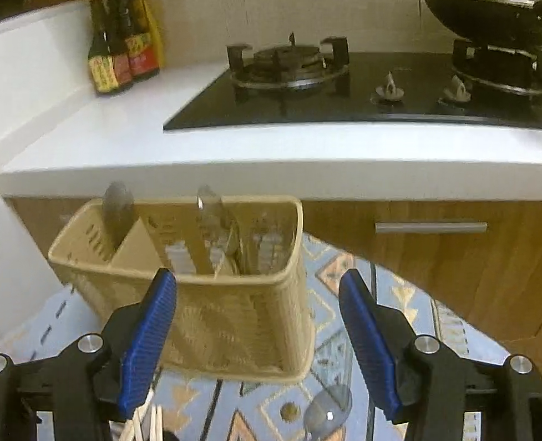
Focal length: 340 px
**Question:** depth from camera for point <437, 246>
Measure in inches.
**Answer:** 16

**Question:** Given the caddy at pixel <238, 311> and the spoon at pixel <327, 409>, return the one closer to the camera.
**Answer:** caddy

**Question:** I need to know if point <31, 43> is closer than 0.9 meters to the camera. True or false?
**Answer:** true

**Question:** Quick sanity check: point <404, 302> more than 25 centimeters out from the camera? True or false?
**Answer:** true

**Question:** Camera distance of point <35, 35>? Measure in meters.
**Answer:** 0.51

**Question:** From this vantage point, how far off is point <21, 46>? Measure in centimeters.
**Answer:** 48

